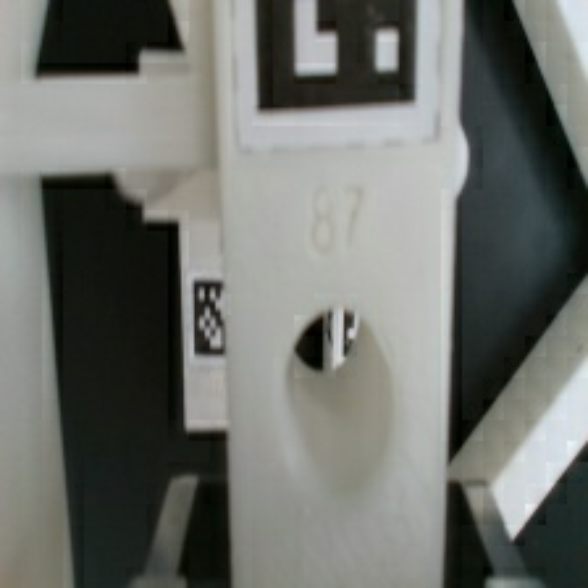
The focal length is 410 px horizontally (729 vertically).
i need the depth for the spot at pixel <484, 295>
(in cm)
21.7 cm

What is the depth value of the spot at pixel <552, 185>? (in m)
0.211 m

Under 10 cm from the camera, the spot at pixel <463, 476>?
No

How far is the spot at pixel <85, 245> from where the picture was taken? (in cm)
21.2 cm

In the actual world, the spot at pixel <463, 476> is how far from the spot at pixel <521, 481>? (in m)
0.027 m

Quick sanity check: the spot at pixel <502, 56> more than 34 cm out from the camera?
No

